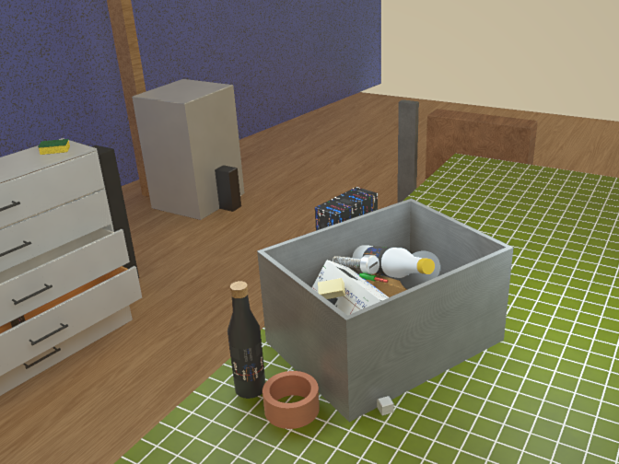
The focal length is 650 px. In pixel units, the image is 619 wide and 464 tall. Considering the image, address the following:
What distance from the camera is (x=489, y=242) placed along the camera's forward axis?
1.291 metres

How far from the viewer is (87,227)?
2657mm

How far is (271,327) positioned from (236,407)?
0.191m

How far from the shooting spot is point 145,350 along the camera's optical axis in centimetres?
276.9

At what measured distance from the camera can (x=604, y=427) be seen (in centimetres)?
111.6

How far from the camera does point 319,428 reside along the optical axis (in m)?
1.156

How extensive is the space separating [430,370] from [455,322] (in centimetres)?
10.4

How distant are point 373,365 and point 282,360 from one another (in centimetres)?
25.4

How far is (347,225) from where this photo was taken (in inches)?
54.68

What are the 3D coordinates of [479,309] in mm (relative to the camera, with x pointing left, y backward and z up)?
(-332, -1264, -152)

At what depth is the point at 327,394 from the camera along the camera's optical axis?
121.0 centimetres

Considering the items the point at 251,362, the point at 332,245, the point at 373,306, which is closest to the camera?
the point at 373,306

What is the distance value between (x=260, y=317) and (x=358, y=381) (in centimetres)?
183.4

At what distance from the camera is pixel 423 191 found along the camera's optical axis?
205.2cm

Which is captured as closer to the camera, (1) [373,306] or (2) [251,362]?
(1) [373,306]

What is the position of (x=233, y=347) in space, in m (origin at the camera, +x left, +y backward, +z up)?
(0.138, -1.191, -0.210)

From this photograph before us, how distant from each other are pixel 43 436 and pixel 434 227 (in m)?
1.692

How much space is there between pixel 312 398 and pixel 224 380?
0.217m

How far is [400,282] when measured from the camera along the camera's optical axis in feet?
4.534

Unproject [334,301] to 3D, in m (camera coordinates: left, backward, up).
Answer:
(-0.049, -1.270, -0.135)

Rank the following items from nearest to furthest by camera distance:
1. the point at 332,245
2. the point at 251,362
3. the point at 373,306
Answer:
the point at 373,306
the point at 251,362
the point at 332,245

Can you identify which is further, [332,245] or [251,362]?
[332,245]
